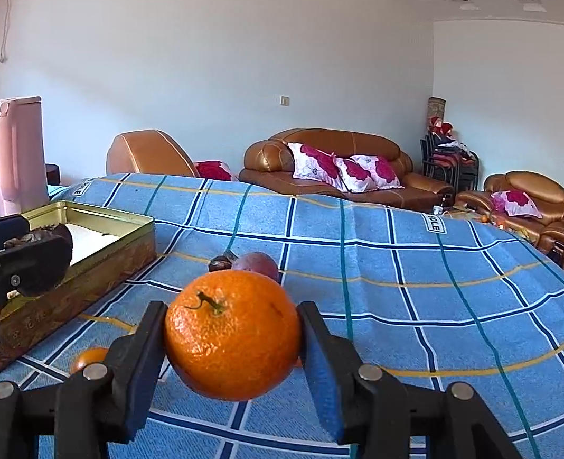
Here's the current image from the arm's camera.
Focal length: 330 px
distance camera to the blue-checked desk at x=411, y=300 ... 355 mm
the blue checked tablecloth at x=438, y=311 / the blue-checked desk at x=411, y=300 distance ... 36 mm
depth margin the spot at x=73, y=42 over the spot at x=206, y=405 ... 1604 mm
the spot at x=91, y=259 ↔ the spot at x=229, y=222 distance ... 238 mm
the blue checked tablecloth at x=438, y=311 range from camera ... 332 mm
